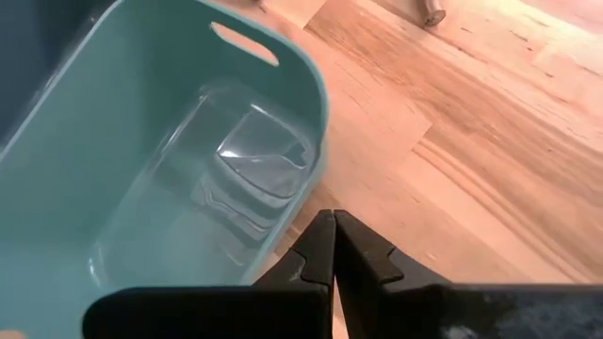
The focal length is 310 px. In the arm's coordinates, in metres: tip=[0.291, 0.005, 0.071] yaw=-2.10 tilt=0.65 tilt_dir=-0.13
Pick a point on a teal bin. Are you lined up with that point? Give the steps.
Teal bin: at (162, 155)
Where the gripper would land if it went straight down: (362, 230)
Offset right in the picture ≈ -0.146 m
Offset up in the picture ≈ 0.056 m
Picture right, in the arm's axes = (cos(yaw), sin(yaw)) = (cos(-2.10), sin(-2.10)) = (-0.505, -0.863)
Picture up, in the arm's axes = (-sin(yaw), cos(yaw)) = (0.863, -0.505)
Move = offset right × picture right + offset up × picture up = -0.146 × (-0.505, -0.863) + 0.056 × (0.863, -0.505) = (0.122, 0.098) m
Target = tip + move = (0.291, 0.005) + (0.122, 0.098) = (0.413, 0.103) m
Distance to move = √(0.122² + 0.098²) = 0.156 m
Lined up (within 0.02 m)? 0.156 ≥ 0.02, so no
